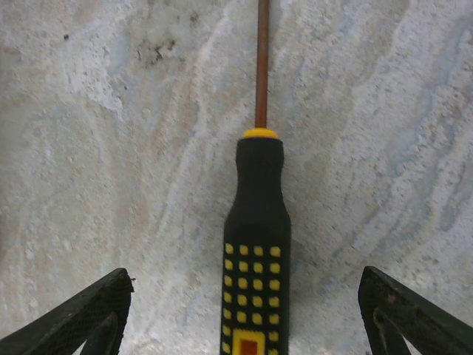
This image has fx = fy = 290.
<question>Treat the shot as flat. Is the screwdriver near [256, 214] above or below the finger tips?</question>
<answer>above</answer>
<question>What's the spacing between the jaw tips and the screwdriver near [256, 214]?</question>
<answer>23mm</answer>
